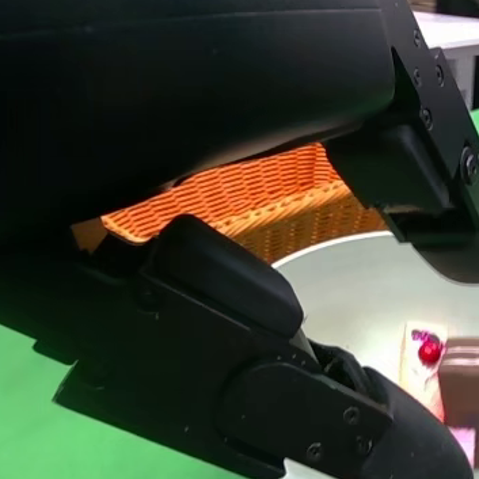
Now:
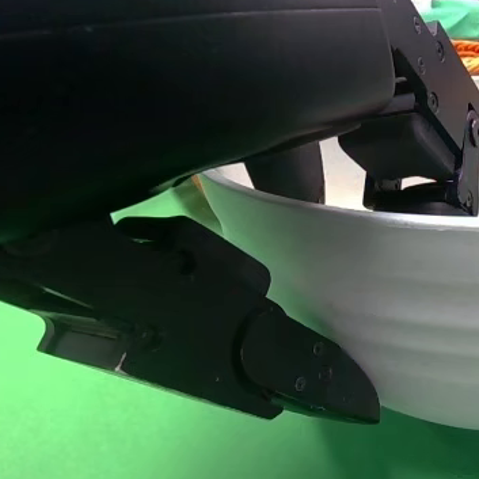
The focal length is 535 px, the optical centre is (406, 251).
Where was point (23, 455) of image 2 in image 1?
out of view
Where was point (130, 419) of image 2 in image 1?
out of view
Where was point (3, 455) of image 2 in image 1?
out of view
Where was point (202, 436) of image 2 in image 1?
out of view
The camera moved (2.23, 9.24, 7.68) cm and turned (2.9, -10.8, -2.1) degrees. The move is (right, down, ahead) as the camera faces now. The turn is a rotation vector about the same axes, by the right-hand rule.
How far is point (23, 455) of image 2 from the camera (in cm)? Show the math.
Match in image 1: out of view, so can't triangulate
Depth by eye ~ 18.4 cm
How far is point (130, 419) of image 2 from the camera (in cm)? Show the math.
Match in image 1: out of view, so can't triangulate
Depth by eye ~ 19.7 cm
